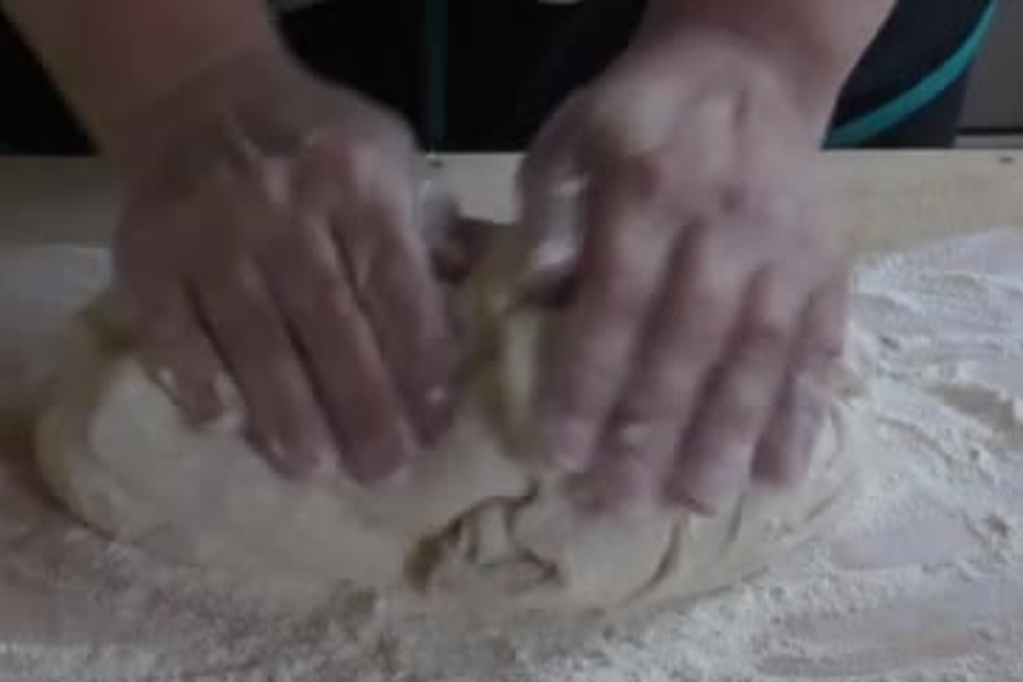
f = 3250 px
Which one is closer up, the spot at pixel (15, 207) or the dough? the dough
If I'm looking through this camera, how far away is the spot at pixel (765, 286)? around 1153 millimetres
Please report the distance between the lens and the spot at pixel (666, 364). around 1143 millimetres
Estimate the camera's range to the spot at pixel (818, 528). around 1216 millimetres
